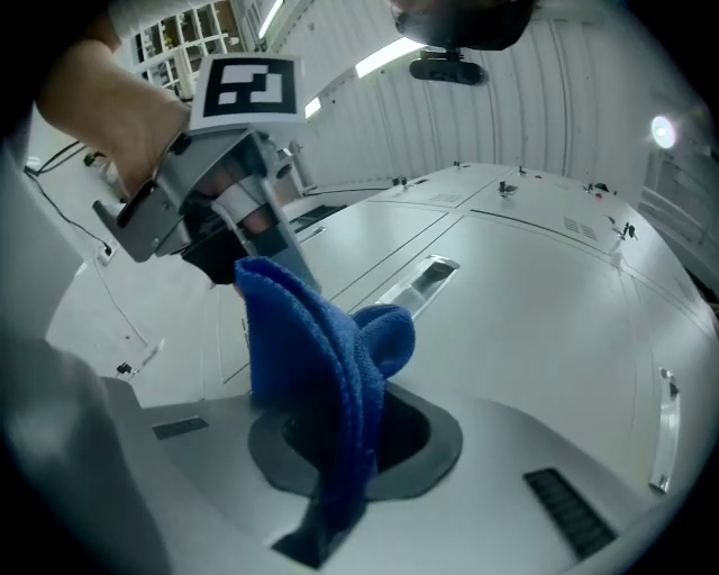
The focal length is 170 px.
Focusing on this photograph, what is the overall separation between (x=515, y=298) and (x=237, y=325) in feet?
1.054

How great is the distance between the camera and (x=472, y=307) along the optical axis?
134mm

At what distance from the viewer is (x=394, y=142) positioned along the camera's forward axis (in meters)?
2.120

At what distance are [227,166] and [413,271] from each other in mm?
193

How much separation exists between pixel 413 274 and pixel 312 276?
11.2cm

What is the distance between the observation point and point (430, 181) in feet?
1.700

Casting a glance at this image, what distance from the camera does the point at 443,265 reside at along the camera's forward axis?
18.2 cm

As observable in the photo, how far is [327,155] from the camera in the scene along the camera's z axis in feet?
10.547

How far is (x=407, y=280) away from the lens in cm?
18.1

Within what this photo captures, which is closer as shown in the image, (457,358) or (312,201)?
(457,358)

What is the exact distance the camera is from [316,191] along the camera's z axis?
4011 mm

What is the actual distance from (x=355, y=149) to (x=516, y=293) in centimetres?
365.8

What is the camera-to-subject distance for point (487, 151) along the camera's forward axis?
4.376 ft

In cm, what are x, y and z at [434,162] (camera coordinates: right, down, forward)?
(102.0, -173.0, 193.5)

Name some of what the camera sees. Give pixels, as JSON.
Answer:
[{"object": "cloth", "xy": [320, 361]}]

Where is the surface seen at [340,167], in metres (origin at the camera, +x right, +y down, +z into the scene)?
(-0.429, -2.593, 3.243)

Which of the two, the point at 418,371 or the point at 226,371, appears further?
the point at 226,371

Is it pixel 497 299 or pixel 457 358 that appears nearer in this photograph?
pixel 457 358
